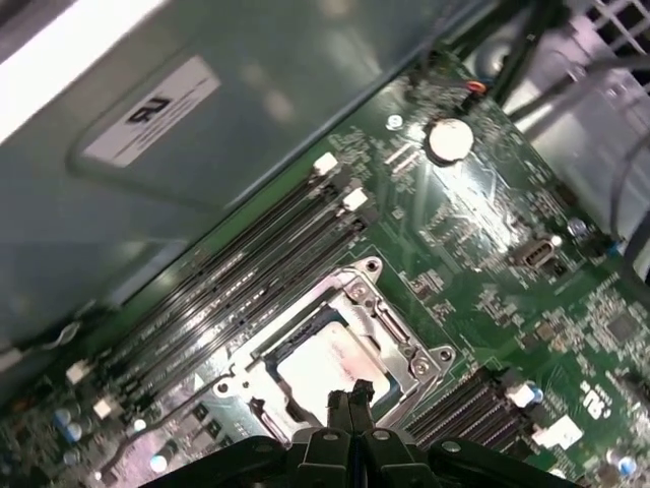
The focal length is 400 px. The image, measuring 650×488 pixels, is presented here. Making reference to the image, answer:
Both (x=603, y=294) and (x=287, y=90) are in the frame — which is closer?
(x=287, y=90)

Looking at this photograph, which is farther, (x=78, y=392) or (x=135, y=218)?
(x=78, y=392)

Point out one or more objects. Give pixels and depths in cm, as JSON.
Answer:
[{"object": "cpu", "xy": [323, 368], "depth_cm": 18.9}]

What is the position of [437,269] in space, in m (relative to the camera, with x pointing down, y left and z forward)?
(0.010, -0.055, 0.196)

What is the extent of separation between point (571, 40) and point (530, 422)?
19.4 cm

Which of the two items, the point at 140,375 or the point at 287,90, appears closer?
the point at 287,90

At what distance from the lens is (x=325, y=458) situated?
9.6cm

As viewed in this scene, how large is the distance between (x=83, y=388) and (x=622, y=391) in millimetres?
256

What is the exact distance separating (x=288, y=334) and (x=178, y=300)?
0.188 feet

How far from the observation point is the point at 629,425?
7.64 inches

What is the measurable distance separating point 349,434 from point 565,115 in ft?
0.634

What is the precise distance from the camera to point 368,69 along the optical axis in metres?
0.163

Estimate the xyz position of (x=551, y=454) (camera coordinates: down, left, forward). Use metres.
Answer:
(0.099, -0.110, 0.191)

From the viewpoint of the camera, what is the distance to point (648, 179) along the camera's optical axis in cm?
20.6

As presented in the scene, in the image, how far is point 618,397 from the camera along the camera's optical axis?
0.194m

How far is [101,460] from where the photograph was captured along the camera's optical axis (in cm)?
20.1

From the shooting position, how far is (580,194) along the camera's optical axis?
20.3 cm

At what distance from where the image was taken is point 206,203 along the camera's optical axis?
0.165 meters
